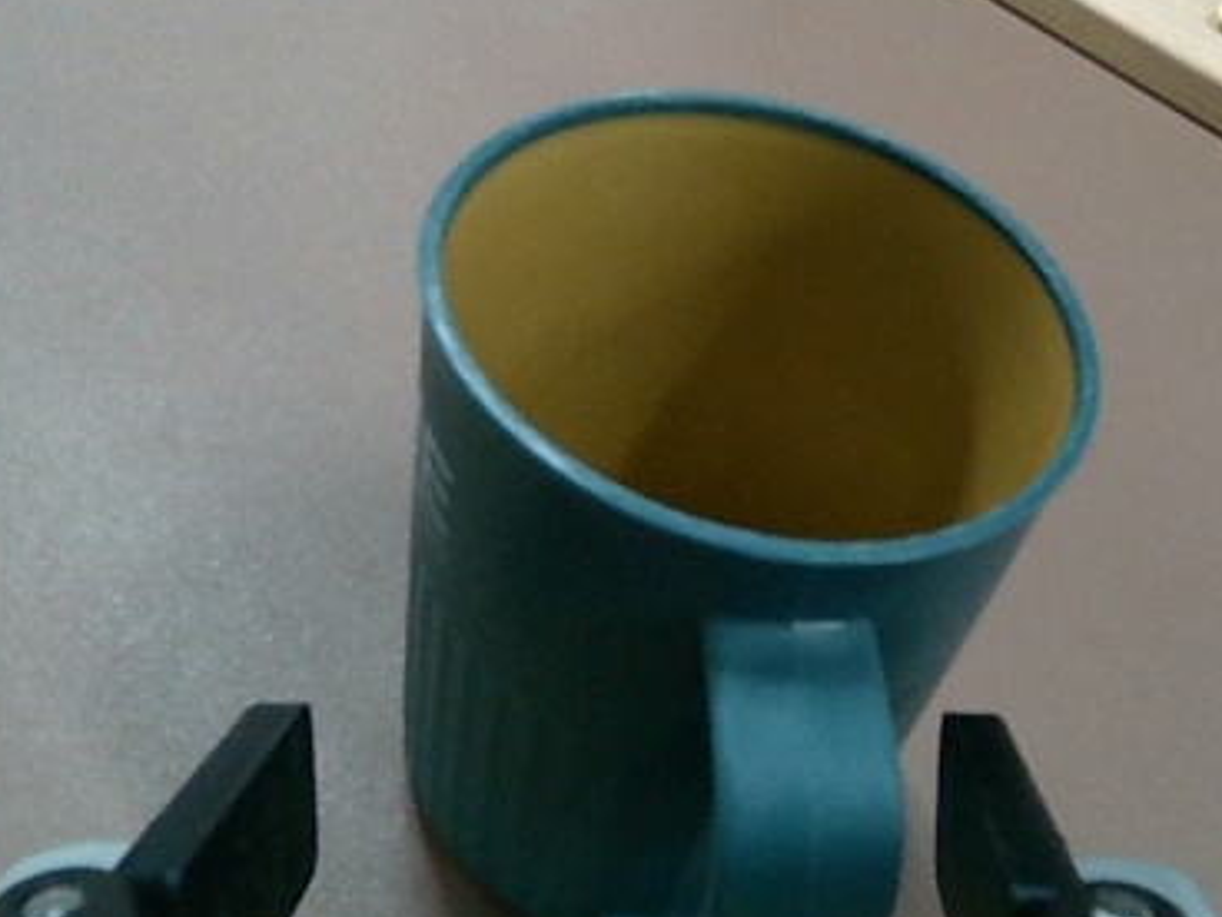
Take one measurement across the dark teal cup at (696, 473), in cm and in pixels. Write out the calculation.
Real size ~ 12.0 cm
Edge pixels: (517, 906), (842, 123)
Size in the image = sqrt((842 - 517)**2 + (906 - 123)**2) = 848 px
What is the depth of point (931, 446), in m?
0.192
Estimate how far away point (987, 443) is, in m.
0.175
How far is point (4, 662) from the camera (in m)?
0.199
